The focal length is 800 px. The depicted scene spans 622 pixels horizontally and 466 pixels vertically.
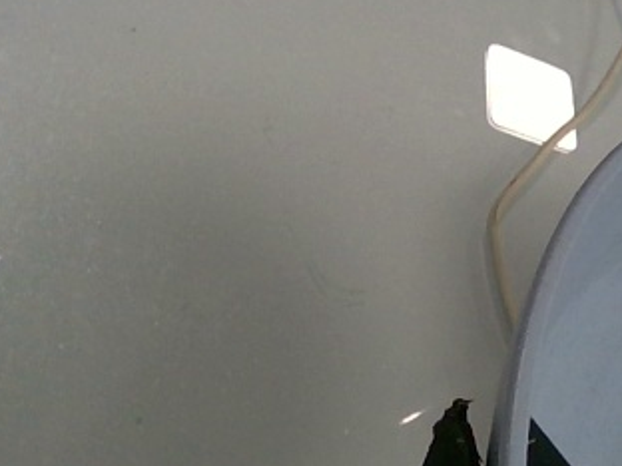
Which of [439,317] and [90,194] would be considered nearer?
[90,194]

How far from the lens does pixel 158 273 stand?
38.6 cm

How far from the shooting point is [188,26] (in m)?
0.470

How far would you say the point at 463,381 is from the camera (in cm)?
42.3

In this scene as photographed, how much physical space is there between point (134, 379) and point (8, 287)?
2.62 inches

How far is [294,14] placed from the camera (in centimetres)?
50.9

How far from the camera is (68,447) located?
33.4 centimetres

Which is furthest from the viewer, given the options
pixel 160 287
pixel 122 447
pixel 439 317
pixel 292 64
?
pixel 292 64

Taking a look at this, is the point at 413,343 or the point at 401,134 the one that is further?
the point at 401,134

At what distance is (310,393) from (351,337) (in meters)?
0.040

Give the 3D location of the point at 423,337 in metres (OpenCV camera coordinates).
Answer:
(0.061, 0.057, 0.427)

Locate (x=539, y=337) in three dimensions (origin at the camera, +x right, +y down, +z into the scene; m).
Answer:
(0.028, 0.013, 0.094)

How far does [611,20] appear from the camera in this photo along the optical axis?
25.61 inches

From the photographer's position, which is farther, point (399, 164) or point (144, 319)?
point (399, 164)

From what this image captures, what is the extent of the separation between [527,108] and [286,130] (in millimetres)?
192

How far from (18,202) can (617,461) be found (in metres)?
0.316

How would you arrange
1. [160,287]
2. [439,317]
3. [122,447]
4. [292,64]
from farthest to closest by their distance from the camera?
[292,64] > [439,317] > [160,287] > [122,447]

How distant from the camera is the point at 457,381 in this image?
0.422 meters

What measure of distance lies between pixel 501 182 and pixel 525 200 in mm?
19

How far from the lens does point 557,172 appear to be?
531mm

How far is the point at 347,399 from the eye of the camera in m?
0.392

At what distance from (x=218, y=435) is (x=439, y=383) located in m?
0.124

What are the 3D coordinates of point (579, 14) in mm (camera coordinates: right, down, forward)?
(220, -179, 635)
